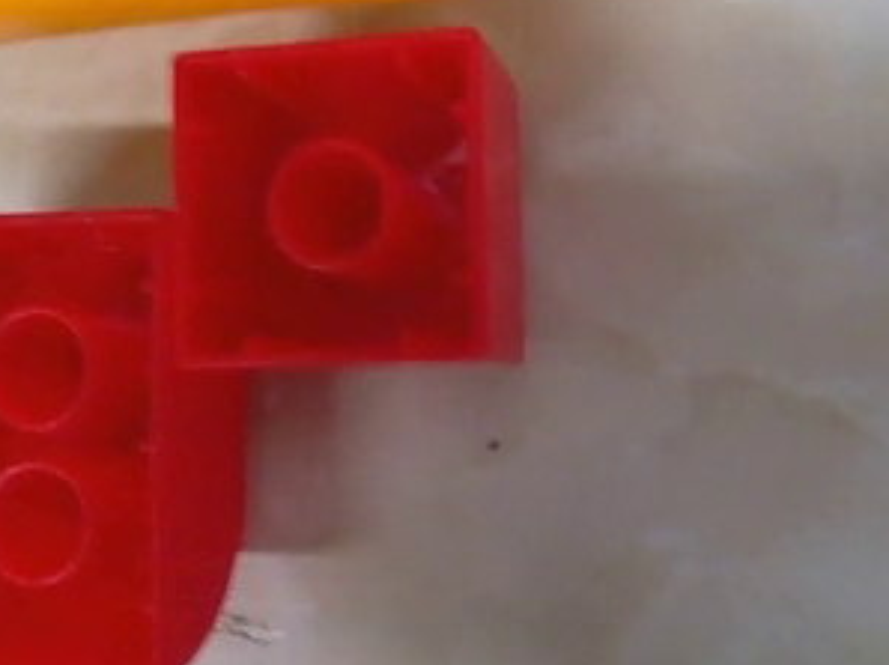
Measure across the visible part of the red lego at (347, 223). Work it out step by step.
True span ≈ 3.1 cm
Opposite edges: (342, 42), (351, 361)
Span in the image = √((351 − 342)² + (361 − 42)²) = 319 px
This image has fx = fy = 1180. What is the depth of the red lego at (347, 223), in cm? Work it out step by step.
Distance from the camera = focal length × true span ÷ span in the image = 1180 × 3.1 ÷ 319 = 11.5 cm
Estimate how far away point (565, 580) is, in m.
0.13
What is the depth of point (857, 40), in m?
0.13
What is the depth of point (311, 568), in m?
0.14
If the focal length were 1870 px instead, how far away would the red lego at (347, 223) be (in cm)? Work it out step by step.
Distance from the camera = focal length × true span ÷ span in the image = 1870 × 3.1 ÷ 319 = 18.2 cm
